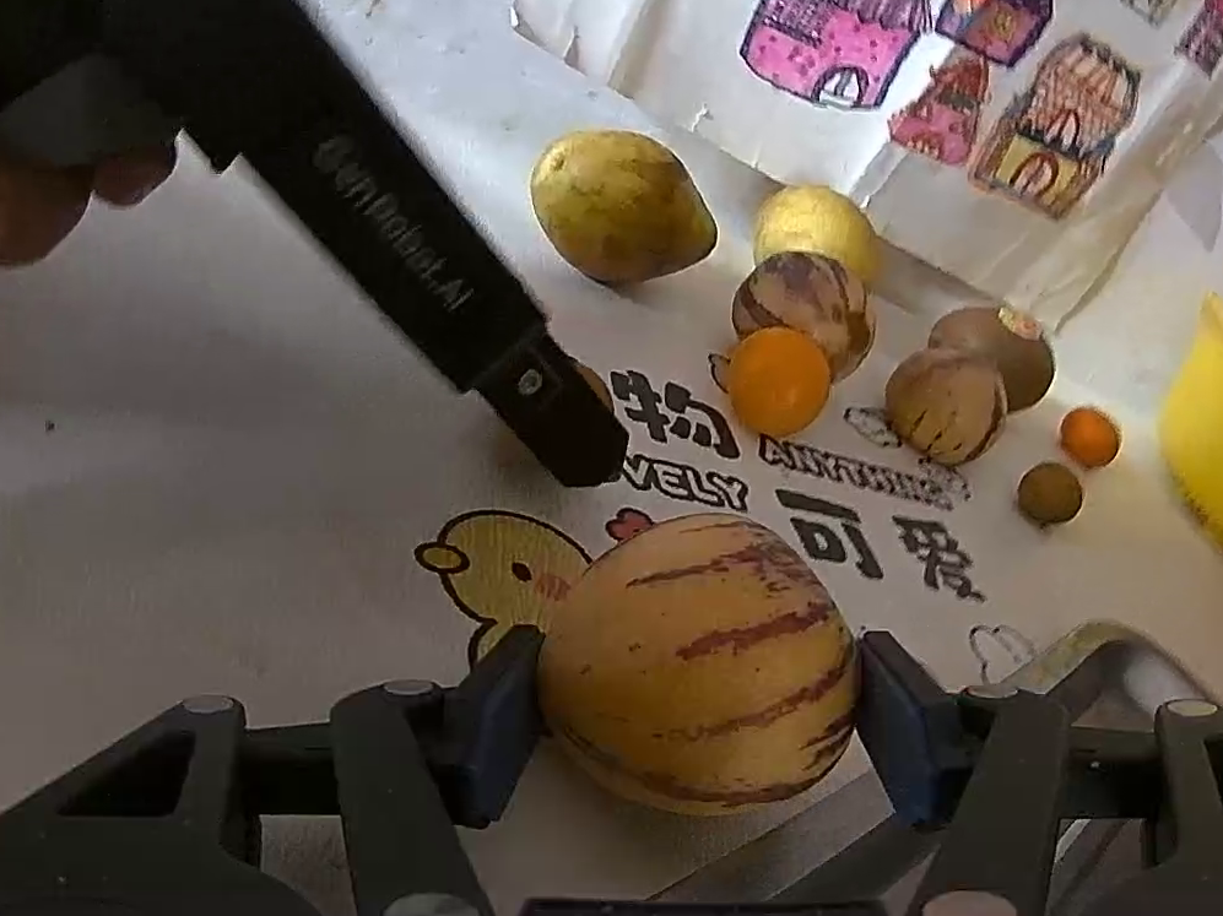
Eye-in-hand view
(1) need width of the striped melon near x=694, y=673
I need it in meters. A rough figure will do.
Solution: 0.04 m
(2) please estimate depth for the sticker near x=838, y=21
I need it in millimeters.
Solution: 375 mm
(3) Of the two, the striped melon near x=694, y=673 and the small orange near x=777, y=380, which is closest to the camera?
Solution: The striped melon
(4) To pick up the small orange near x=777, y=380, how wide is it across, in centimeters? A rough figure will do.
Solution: 3 cm
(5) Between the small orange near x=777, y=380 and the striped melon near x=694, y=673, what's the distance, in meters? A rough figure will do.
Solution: 0.17 m
